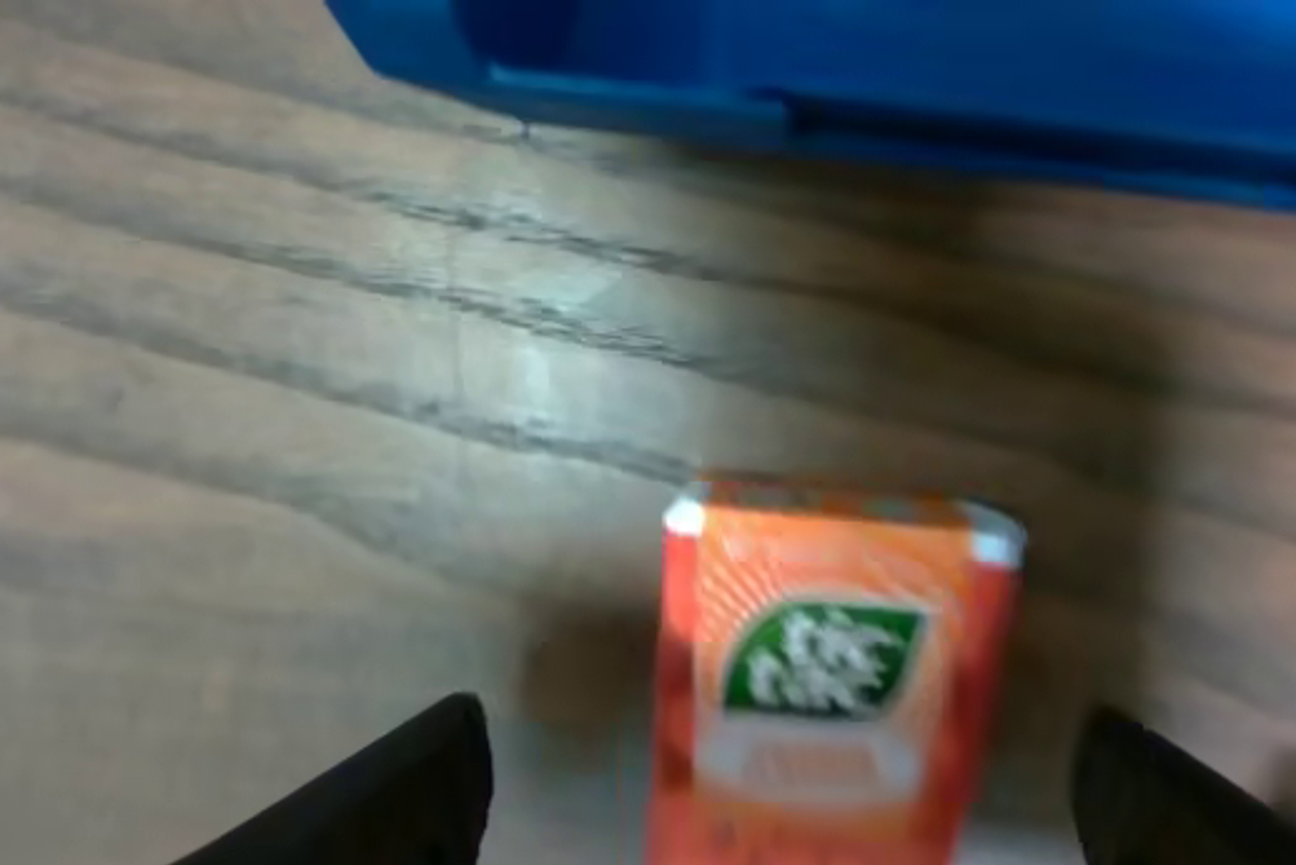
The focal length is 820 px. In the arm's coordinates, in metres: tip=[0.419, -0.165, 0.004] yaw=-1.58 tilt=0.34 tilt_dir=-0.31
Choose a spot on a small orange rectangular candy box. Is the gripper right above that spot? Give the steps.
Small orange rectangular candy box: pixel (833, 690)
Spot straight below the gripper: (766, 754)
Offset right in the image ≈ 0.008 m
Offset up in the image ≈ 0.009 m
Image right, in the arm's axes = (cos(yaw), sin(yaw)) = (cos(-1.58), sin(-1.58)) = (-0.009, -1.000)
Image up, in the arm's axes = (-sin(yaw), cos(yaw)) = (1.000, -0.009)
Move = offset right * image right + offset up * image up = 0.008 * (-0.009, -1.000) + 0.009 * (1.000, -0.009) = (0.009, -0.008) m
Goal = tip + move = (0.419, -0.165) + (0.009, -0.008) = (0.428, -0.173) m
Length of the move = sqrt(0.009^2 + (-0.008)^2) = 0.012 m
Lined up (within 0.02 m)? 0.012 < 0.02, so yes
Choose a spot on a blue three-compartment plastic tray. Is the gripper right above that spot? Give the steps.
Blue three-compartment plastic tray: pixel (986, 73)
Spot straight below the gripper: (766, 754)
Offset right in the image ≈ 0.025 m
Offset up in the image ≈ 0.079 m
Image right, in the arm's axes = (cos(yaw), sin(yaw)) = (cos(-1.58), sin(-1.58)) = (-0.009, -1.000)
Image up, in the arm's axes = (-sin(yaw), cos(yaw)) = (1.000, -0.009)
Move = offset right * image right + offset up * image up = 0.025 * (-0.009, -1.000) + 0.079 * (1.000, -0.009) = (0.079, -0.026) m
Goal = tip + move = (0.419, -0.165) + (0.079, -0.026) = (0.498, -0.191) m
Length of the move = sqrt(0.079^2 + (-0.026)^2) = 0.083 m
Lined up (within 0.02 m)? 0.083 >= 0.02, so no
